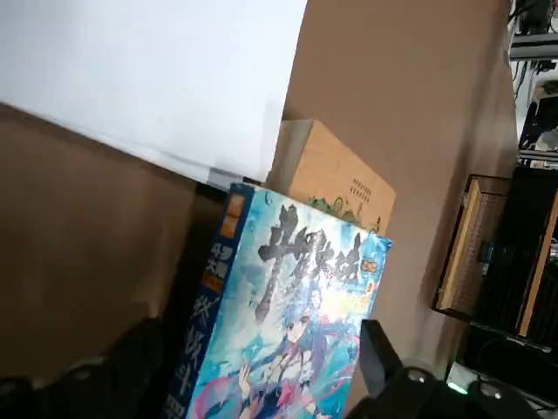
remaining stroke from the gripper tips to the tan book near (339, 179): 2.8 inches
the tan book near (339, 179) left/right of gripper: right
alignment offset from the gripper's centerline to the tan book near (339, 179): right by 1.8 inches and up by 2.5 inches
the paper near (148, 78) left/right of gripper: left
